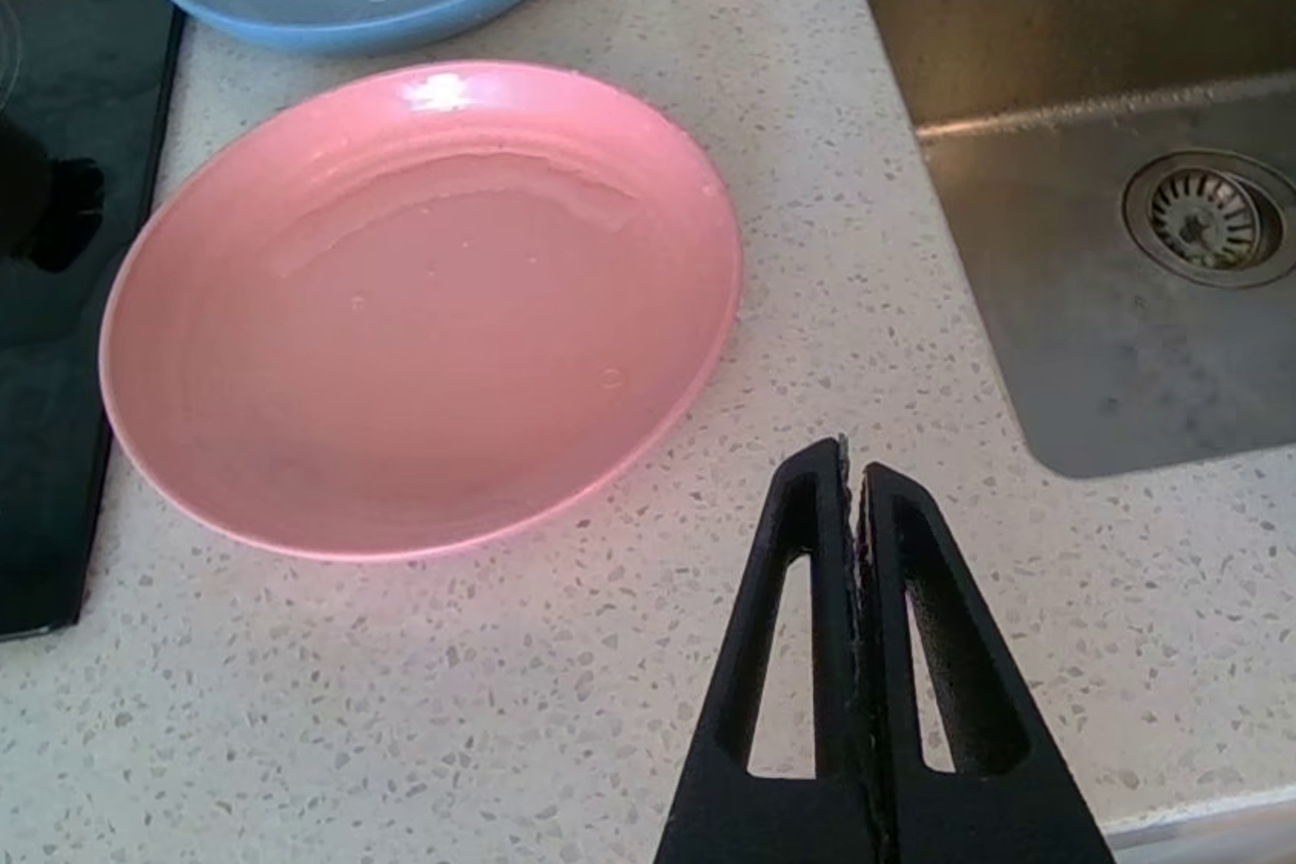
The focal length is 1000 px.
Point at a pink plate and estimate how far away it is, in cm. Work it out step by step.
Position in the image: (426, 295)
Endpoints: (111, 422), (728, 201)
Size in the image = √((728 - 111)² + (422 - 201)²) = 655 px
True size ≈ 20.5 cm
Depth = focal length × true size / size in the image = 1000 × 20.5 / 655 = 31.3 cm
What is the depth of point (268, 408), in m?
0.323
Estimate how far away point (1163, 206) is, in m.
0.633
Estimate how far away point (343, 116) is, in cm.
36.5
